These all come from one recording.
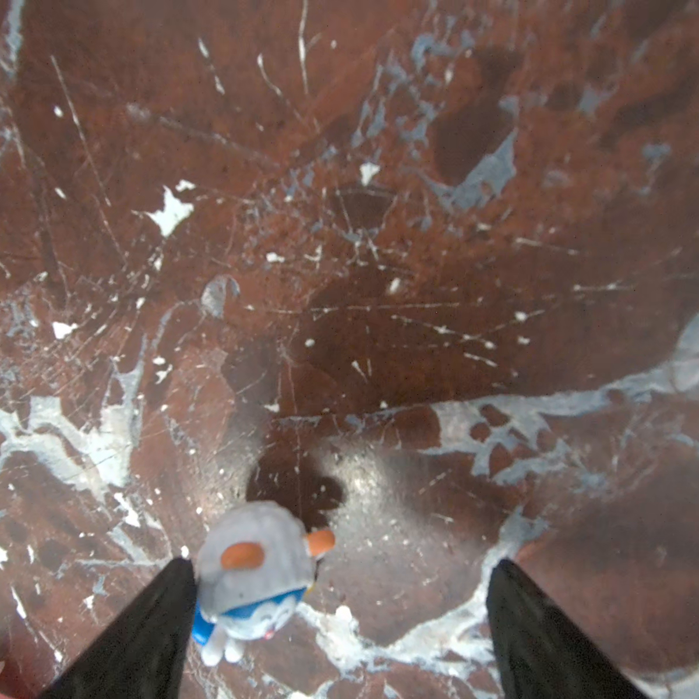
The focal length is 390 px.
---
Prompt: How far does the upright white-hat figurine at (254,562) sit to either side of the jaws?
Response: left by 19mm

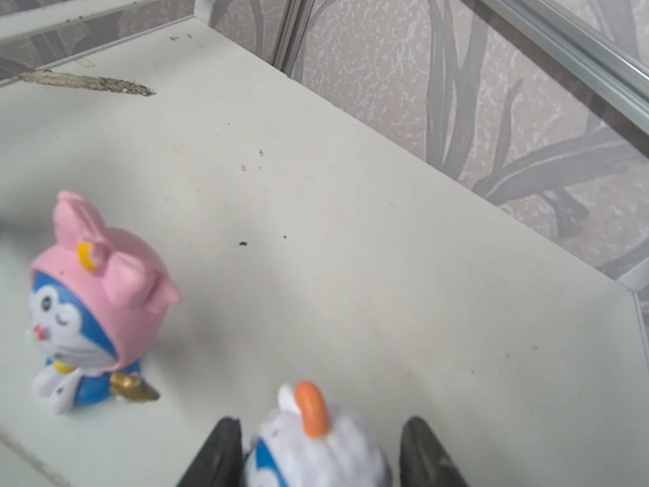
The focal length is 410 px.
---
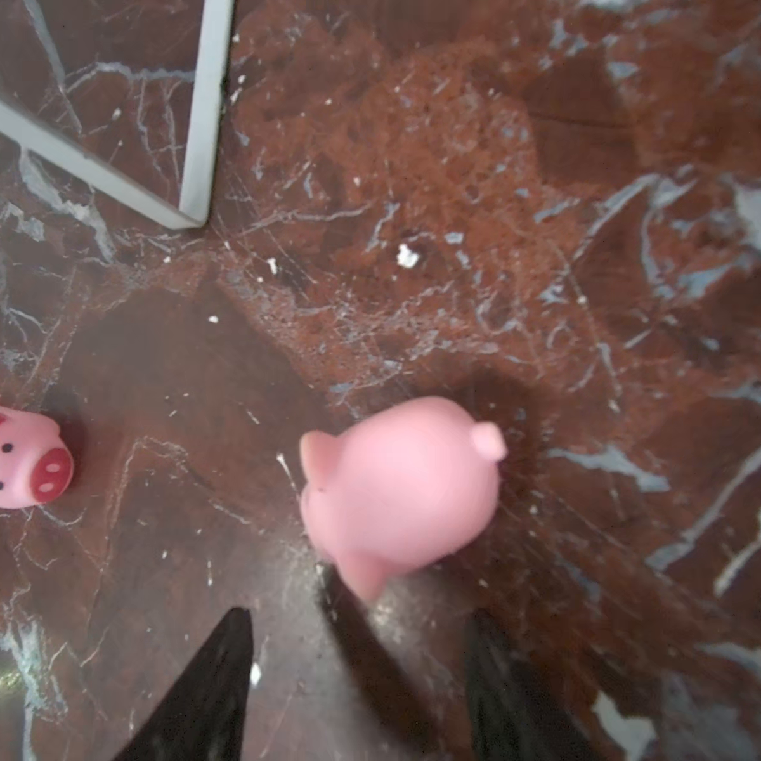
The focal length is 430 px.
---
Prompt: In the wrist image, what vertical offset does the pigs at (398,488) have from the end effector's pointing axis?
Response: up by 34mm

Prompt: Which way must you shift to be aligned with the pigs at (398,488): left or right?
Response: right

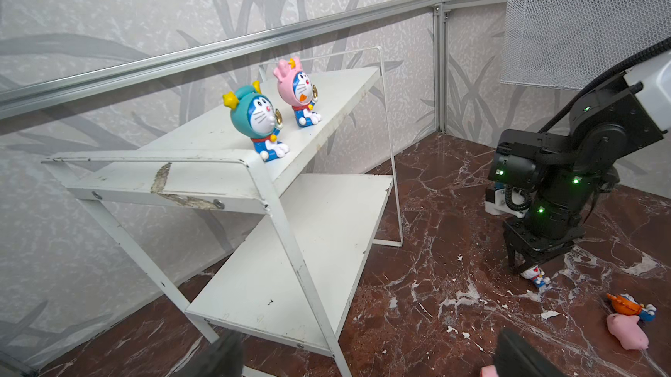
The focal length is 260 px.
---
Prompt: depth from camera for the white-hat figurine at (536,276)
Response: 436mm

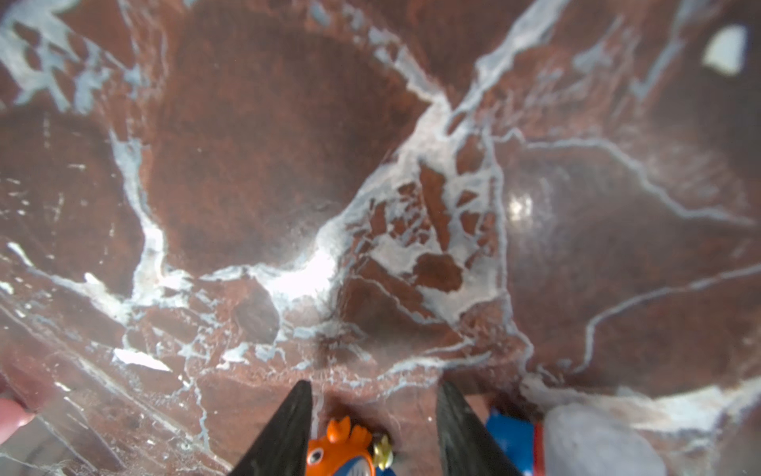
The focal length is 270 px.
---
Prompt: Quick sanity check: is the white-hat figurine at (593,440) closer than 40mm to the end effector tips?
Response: nope

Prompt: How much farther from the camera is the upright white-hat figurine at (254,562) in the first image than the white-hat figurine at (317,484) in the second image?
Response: 26mm

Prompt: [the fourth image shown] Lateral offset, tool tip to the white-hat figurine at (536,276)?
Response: right by 284mm

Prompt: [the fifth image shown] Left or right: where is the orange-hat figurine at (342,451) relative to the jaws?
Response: left

